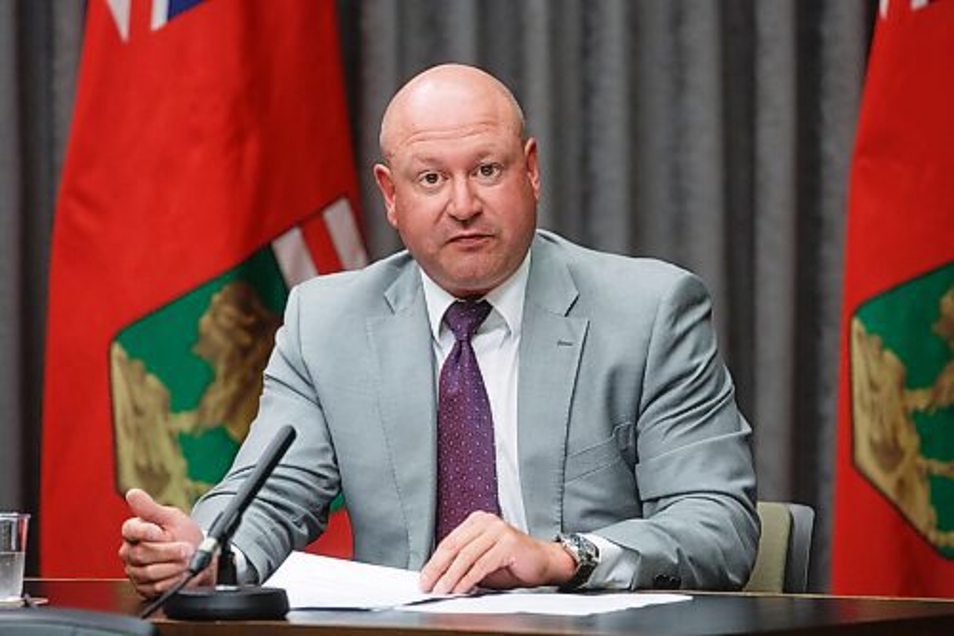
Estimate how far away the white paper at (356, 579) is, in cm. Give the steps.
Edges: (264, 585), (447, 597)
Physical size parallel to the image plane: about 23.2 cm
Apparent size = sqrt((447 - 264)^2 + (597 - 585)^2) = 183 px
Focal length: about 3500 px
Distance from the camera = focal length * physical size / apparent size = 3500 * 23.2 / 183 = 443.7 cm
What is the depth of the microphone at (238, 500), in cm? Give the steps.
Edges: (294, 428), (192, 572)
Physical size parallel to the image plane: about 19.7 cm
Apparent size = sqrt((294 - 192)^2 + (572 - 428)^2) = 176 px
Distance from the camera = focal length * physical size / apparent size = 3500 * 19.7 / 176 = 391.8 cm
